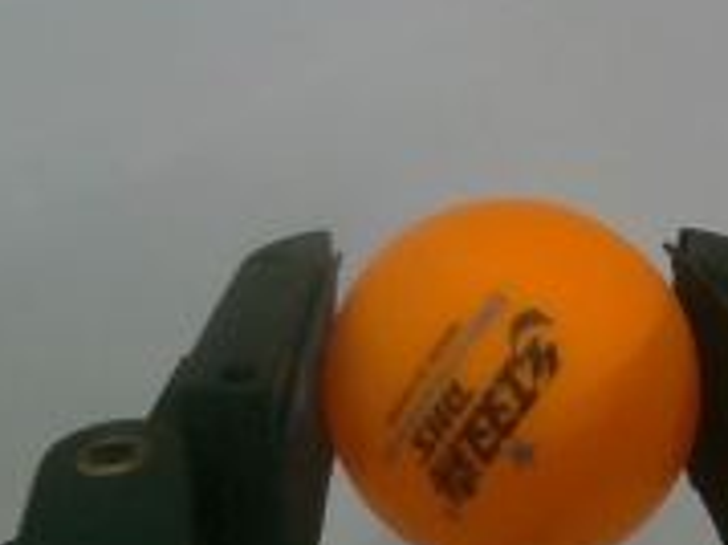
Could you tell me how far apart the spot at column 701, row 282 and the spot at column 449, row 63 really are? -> 17.9 centimeters
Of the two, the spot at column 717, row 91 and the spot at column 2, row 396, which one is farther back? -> the spot at column 717, row 91
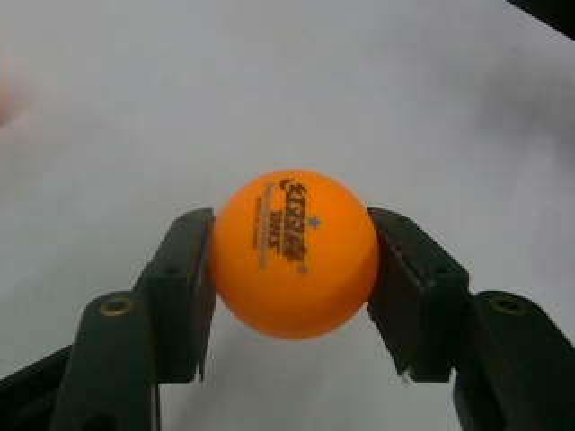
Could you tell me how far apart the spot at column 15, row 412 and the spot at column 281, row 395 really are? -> 10.5 centimeters
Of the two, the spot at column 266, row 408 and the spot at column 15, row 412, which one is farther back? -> the spot at column 266, row 408
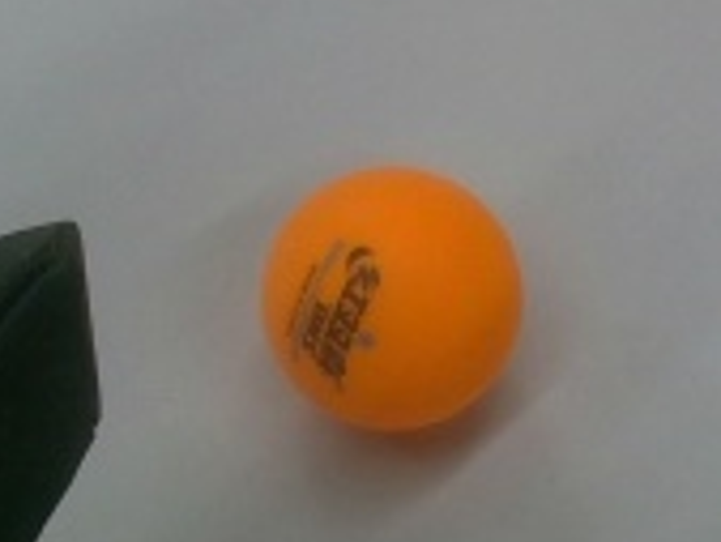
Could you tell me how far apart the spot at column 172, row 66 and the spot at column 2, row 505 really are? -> 12.5 centimeters
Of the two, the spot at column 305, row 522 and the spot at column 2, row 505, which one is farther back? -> the spot at column 305, row 522
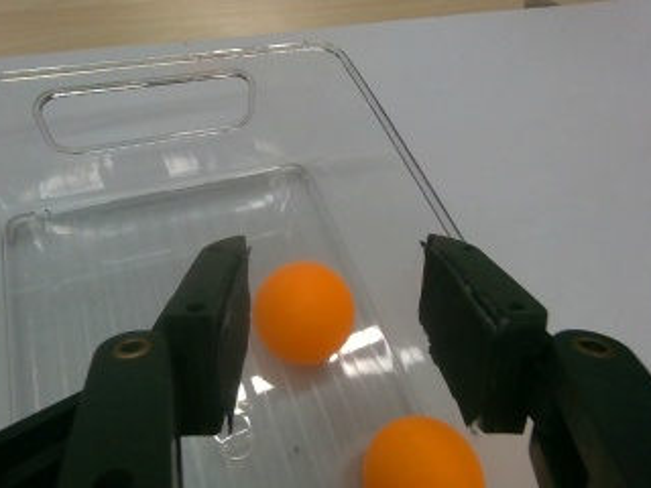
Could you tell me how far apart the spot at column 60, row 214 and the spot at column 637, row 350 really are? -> 29.4 centimeters
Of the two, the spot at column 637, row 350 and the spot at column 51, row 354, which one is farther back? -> the spot at column 637, row 350
